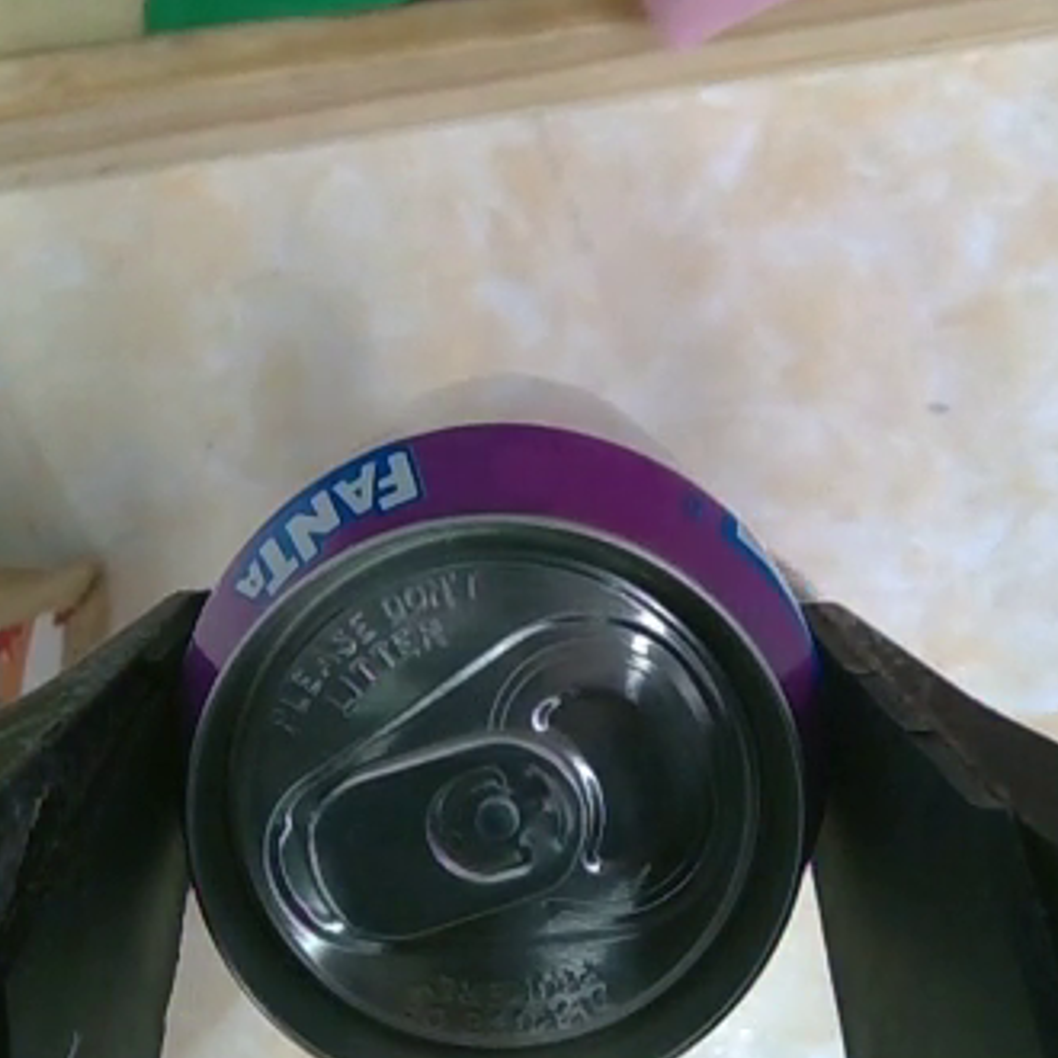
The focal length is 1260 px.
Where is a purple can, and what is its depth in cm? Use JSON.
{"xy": [501, 806], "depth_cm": 11.0}
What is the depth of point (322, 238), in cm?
36.5
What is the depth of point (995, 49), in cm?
40.9
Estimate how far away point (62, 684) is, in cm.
11.1
